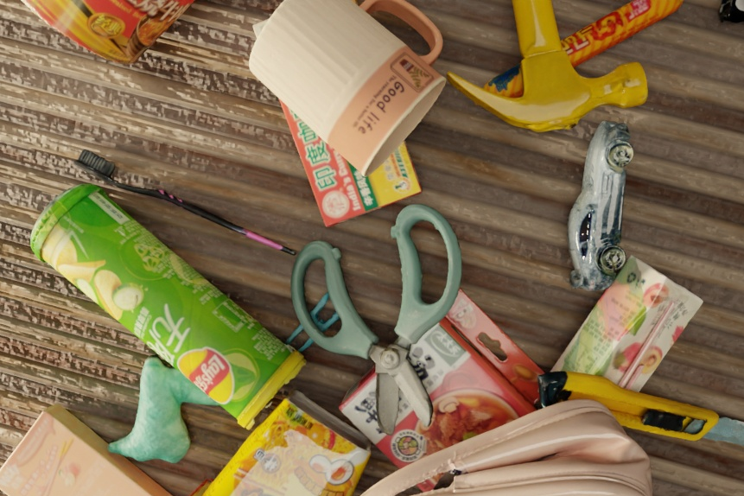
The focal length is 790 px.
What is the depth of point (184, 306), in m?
0.568
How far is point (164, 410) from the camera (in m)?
0.628
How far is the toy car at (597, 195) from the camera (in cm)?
56.6
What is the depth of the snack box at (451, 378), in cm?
60.6
